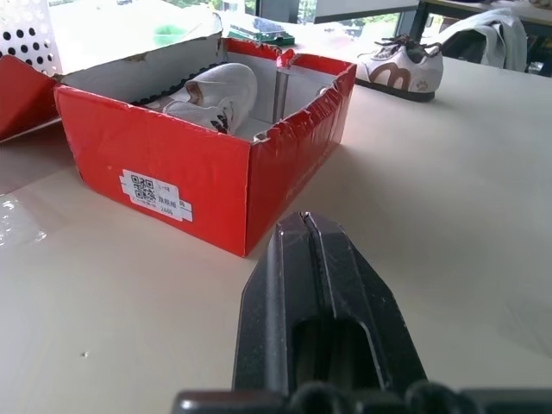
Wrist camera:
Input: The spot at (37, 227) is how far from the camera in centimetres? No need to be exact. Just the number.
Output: 20
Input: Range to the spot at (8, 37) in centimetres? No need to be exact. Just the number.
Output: 32
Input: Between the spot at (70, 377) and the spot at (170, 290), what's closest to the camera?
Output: spot at (70, 377)
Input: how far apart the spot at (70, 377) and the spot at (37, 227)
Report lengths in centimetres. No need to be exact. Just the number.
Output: 11
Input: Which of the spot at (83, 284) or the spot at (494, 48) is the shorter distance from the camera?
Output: spot at (83, 284)
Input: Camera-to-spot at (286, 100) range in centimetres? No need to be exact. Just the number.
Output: 32
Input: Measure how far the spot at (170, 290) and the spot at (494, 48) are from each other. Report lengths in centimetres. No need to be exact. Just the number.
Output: 83
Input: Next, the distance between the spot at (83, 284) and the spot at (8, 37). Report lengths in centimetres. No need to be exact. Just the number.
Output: 29
